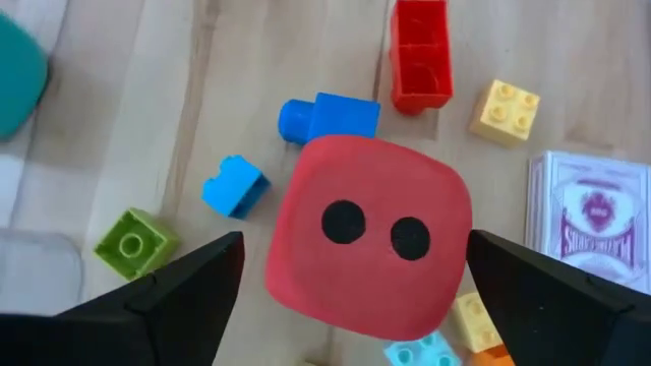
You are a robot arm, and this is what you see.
**please estimate depth for the blue block @ (328, 117)
In m, please. Answer in JSON.**
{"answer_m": 0.19}

**Given the red die and the red block @ (421, 54), return the one farther from the camera. Answer in JSON.**
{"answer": "red block"}

**Width of the red die please. In m, please. Answer in JSON.**
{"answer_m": 0.08}

